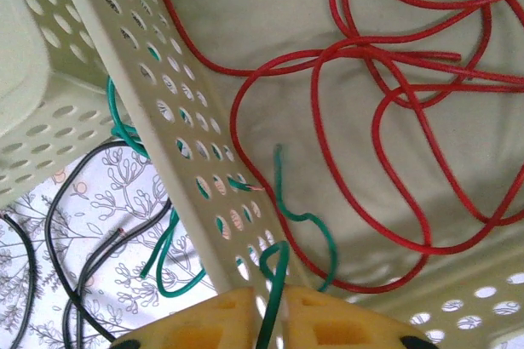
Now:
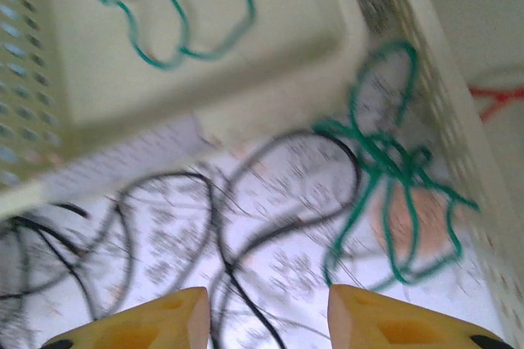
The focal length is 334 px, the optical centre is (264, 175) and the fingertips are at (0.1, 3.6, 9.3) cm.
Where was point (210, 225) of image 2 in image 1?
[48, 256]
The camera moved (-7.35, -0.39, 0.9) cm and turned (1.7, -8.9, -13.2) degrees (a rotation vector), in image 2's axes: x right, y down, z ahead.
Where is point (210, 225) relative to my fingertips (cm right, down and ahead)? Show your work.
Same point in image 1: (48, 256)
Lens distortion: small
With the camera's turn undone = (48, 256) rotated by (-1.7, 8.9, 13.2) degrees = (102, 217)
Disparity in x = 102 − 210 = -108 px
Pixels from centre = 102 − 264 = -162 px
Depth = (focal length × move right − pixels from centre × move ahead) ÷ disparity = (334 × (-7.35) − (-162) × 0.9) ÷ (-108) = (-2454.9 − (-145.8)) ÷ (-108) = -2309.1 ÷ (-108) = 21.4 cm
Right of the camera = (x − centre x) × depth ÷ focal length = (210 − 264) × 21.4 ÷ 334 = -3.5 cm
Down from the camera = (y − centre y) × depth ÷ focal length = (225 − 175) × 21.4 ÷ 334 = 3.2 cm
Offset = (right, down, depth) − fingertips = (-3.5, 3.2, 21.4) − (0.1, 3.6, 9.3) = (-3.6, -0.4, 12.1) cm
Is that point where the fingertips would close? no
